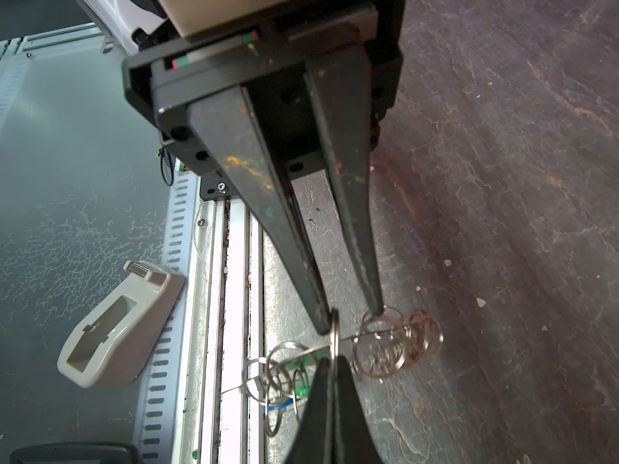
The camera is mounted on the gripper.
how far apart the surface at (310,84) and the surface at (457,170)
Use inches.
11.7 inches

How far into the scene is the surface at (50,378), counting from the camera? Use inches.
12.6 inches

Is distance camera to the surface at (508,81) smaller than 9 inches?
no

